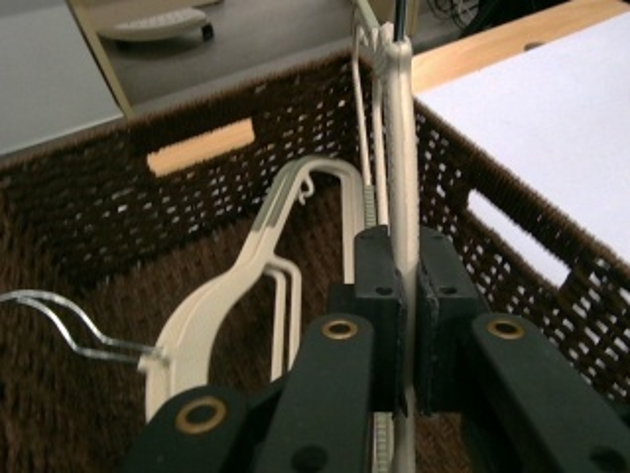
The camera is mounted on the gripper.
Operator: Depth of pixel x=164, y=239 from the viewer, in inches? Number only.
Robot: 13.5
Operator: Which sits closer to the camera, pixel x=396, y=172 or pixel x=16, y=148, in this frame?
Robot: pixel x=396, y=172
Operator: Does the gap between the lens and pixel x=306, y=164 exceed 20 inches?
Robot: no
Operator: Measure the straight-line distance from pixel x=270, y=38 to pixel x=215, y=237. (in inches) Number only.
Robot: 64.6
Operator: Could you work out the distance between pixel x=164, y=239 and pixel x=573, y=359, in inches? Number only.
Robot: 11.7
